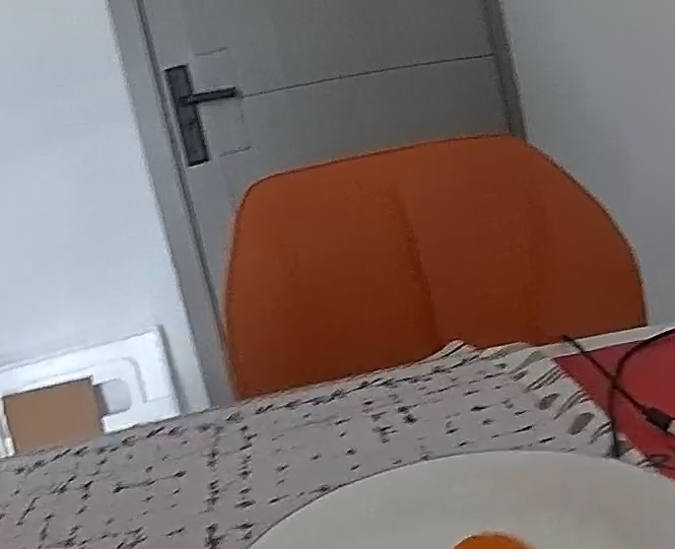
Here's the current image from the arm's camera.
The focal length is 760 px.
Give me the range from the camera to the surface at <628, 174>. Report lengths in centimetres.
136.6

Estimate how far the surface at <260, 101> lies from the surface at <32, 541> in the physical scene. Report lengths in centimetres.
143.9

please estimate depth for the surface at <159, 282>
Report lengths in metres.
1.785

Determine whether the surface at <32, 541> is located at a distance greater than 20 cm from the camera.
Yes

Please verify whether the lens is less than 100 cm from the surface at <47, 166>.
No

